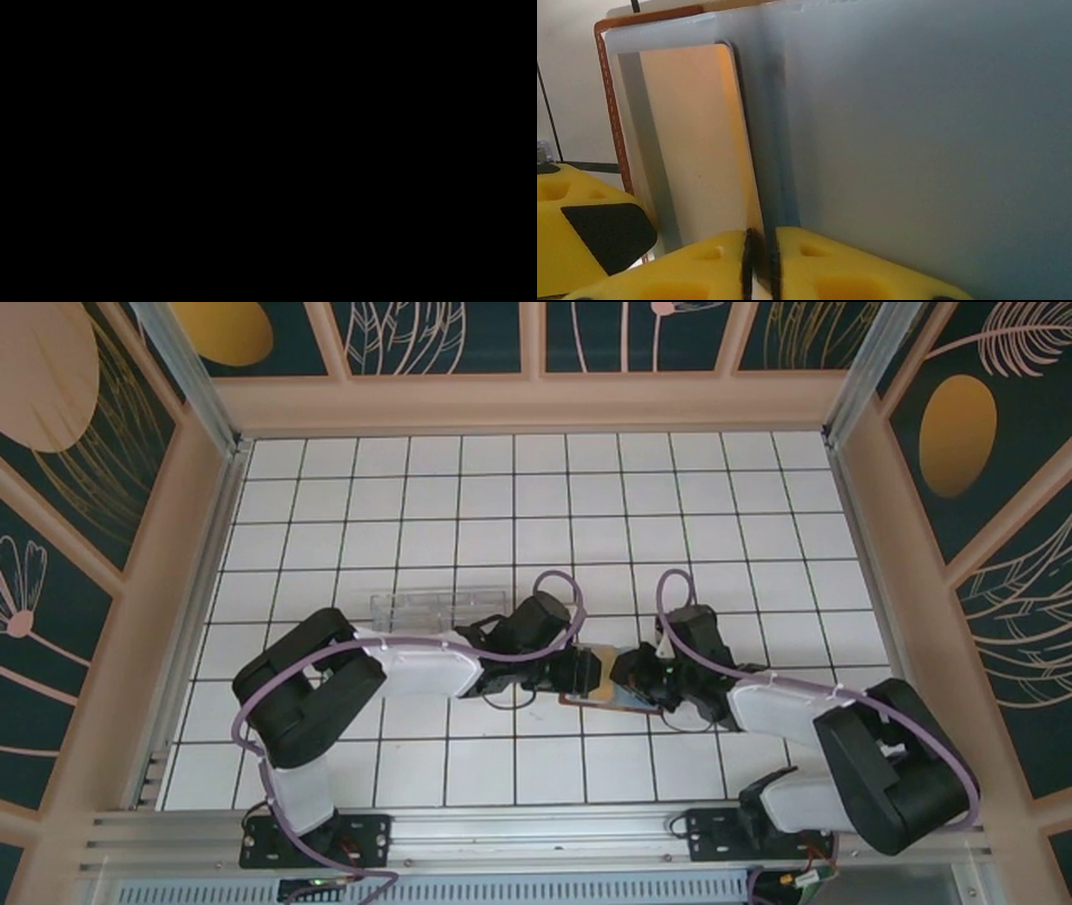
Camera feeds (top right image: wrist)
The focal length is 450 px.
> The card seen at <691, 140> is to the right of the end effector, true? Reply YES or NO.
NO.
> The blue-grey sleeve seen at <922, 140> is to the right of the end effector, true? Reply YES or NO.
YES.
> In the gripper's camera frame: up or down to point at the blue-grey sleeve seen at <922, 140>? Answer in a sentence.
Shift up, then it points at the blue-grey sleeve seen at <922, 140>.
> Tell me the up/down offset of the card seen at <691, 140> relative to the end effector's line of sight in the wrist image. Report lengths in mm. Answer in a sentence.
I'd say 16 millimetres up.
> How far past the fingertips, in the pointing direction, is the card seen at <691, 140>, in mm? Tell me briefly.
18 millimetres or so.
